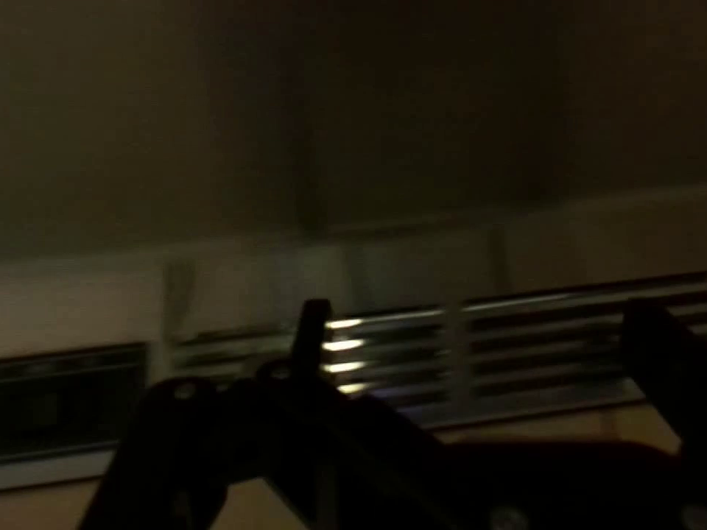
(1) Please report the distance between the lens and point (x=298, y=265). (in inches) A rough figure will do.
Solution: 7
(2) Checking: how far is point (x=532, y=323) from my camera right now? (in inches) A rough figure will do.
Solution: 7
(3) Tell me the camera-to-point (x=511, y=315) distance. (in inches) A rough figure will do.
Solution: 7
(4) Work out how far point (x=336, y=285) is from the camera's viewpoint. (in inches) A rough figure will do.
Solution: 7
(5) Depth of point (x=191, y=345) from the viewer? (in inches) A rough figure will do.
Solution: 7
